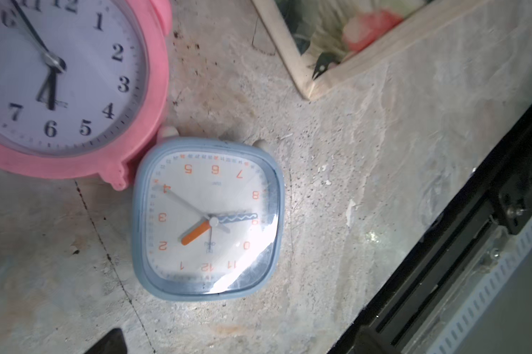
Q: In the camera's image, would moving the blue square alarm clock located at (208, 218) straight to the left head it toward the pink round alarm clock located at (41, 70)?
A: Yes
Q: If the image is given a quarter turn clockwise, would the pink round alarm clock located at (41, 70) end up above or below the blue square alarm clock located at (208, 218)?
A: Above
